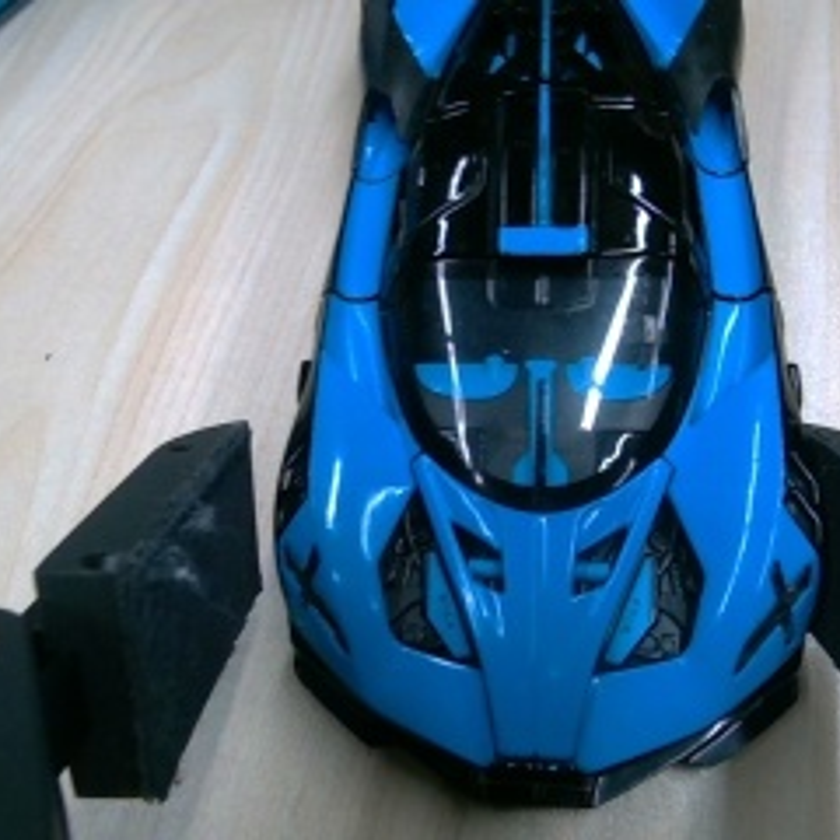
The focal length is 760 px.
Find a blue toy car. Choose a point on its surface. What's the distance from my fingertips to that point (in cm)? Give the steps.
Where the fingertips would meet: pixel (516, 470), depth ≈ 11.4 cm
Blue toy car: pixel (547, 495), depth ≈ 8.2 cm
Ahead = object depth − fingertip depth = 8.2 − 11.4 = -3.2 cm
Right of the fingertips ≈ 0.1 cm
Down from the fingertips ≈ 0.1 cm
Distance = √(ahead² + right² + down²) = √((-3.2)² + 0.1² + 0.1²) = 3.2 cm
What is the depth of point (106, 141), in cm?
16.4
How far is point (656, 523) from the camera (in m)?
0.08
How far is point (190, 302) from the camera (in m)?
0.14
